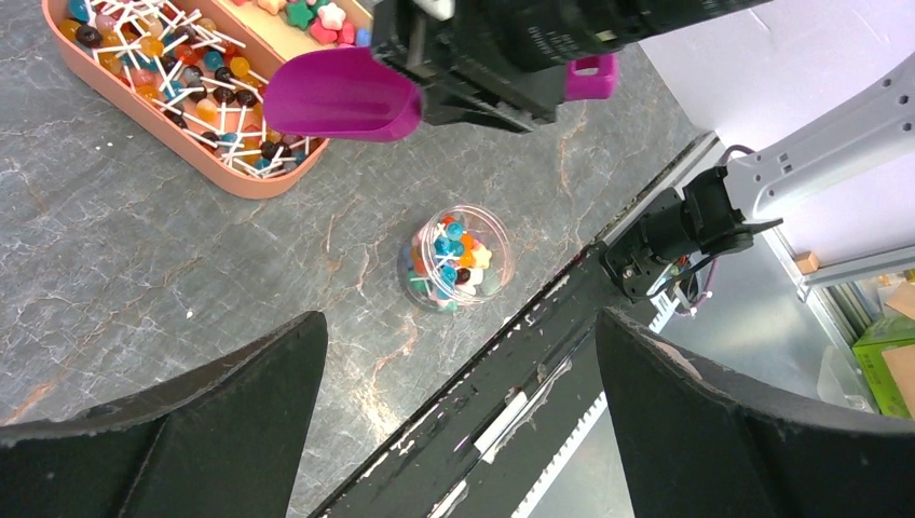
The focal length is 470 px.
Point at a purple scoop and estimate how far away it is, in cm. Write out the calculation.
Location: (335, 97)
Edge pixels: (339, 137), (347, 48)
Size in pixels = √((347 - 339)² + (137 - 48)²) = 89 px
Real size ≈ 5.8 cm
Depth = focal length · real size / size in pixels = 470 · 5.8 / 89 = 30.6 cm
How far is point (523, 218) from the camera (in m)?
0.499
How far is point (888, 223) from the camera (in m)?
0.677
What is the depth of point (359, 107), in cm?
30.1
